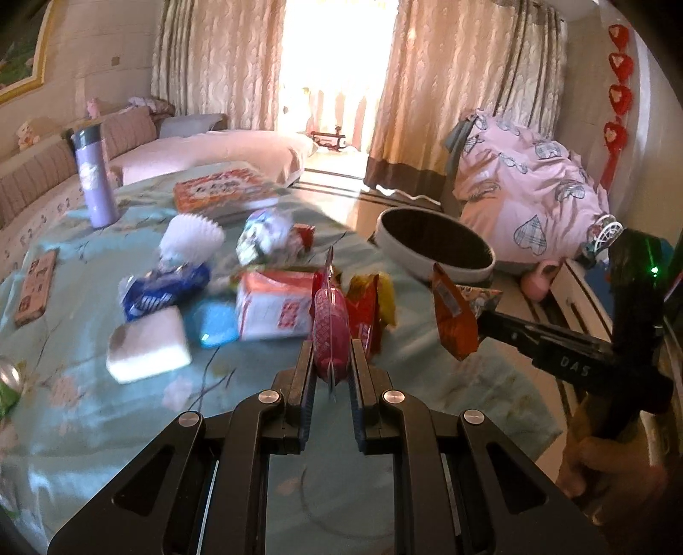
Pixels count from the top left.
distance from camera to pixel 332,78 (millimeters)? Somewhere near 2541mm.
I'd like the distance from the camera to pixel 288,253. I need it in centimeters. Estimated at 29cm.
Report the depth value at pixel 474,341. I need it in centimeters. Around 15cm.
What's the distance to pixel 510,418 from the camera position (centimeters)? About 18cm from the camera.
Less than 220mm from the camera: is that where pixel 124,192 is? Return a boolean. False
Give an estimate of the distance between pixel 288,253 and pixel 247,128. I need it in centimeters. roughly 211cm
